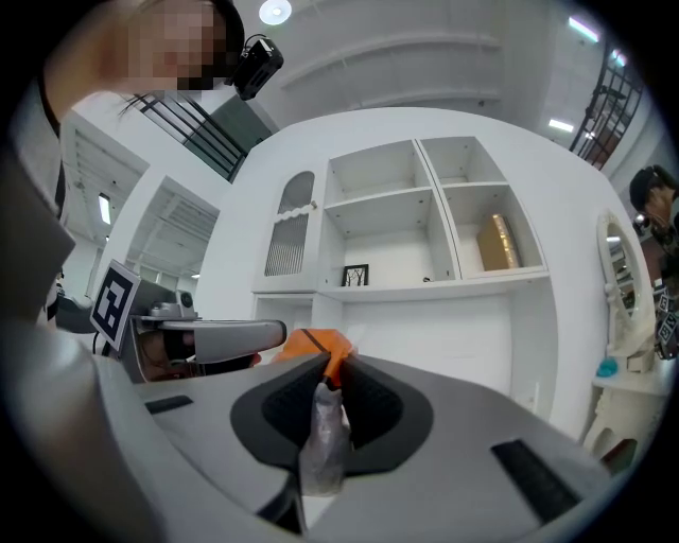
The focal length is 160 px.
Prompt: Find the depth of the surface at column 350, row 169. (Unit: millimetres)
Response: 715

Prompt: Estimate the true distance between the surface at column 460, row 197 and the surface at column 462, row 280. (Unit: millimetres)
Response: 329

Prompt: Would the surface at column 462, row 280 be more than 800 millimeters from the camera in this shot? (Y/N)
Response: N

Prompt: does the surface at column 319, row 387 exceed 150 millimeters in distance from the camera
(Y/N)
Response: N

